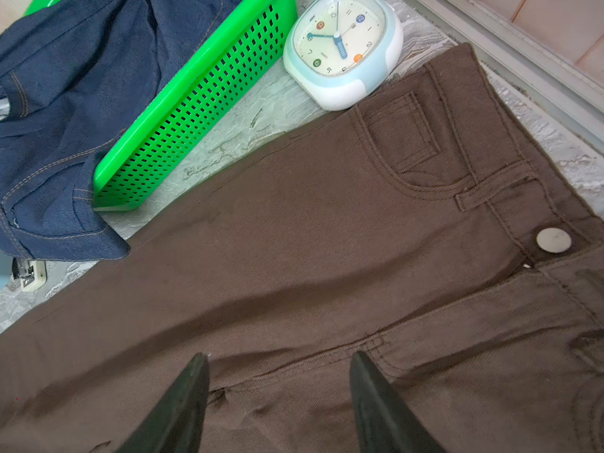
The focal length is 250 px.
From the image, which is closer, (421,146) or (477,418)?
(477,418)

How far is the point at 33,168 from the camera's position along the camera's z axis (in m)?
0.22

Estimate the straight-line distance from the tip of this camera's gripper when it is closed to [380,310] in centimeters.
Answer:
13.7

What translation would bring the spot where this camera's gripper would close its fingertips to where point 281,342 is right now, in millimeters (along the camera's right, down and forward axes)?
(-8, 45, 124)

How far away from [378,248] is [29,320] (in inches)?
19.49

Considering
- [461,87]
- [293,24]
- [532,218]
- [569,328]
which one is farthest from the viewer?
[293,24]

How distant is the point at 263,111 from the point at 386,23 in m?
0.14

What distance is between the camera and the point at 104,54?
1.028 feet

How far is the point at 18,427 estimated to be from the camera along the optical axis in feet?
0.90

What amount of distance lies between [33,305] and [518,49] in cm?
67.9

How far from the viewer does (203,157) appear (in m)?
0.29

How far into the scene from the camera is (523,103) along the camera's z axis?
0.731 feet

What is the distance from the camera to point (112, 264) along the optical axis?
0.31 m

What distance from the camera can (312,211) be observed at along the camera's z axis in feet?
0.78

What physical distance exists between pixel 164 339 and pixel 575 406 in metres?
0.33

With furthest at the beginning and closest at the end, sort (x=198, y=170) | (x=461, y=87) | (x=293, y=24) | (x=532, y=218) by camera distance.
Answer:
(x=198, y=170)
(x=293, y=24)
(x=461, y=87)
(x=532, y=218)

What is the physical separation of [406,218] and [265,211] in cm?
12.7

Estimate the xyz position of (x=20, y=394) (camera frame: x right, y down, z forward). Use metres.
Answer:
(-0.402, 0.225, 0.324)

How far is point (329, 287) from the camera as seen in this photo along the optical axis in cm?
22.5

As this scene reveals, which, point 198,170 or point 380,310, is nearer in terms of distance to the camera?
point 380,310

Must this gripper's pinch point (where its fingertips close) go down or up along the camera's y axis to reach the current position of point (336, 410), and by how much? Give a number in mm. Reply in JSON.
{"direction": "down", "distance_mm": 90}

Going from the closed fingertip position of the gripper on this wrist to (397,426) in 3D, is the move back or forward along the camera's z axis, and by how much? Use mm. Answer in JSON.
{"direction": "back", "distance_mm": 30}

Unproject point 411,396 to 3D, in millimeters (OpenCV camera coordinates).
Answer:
(77, 115, 194)

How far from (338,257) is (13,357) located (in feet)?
1.64

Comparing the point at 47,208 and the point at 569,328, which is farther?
the point at 47,208

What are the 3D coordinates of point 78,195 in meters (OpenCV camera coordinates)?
(-0.187, -0.024, 0.194)

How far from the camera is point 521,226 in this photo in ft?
0.66
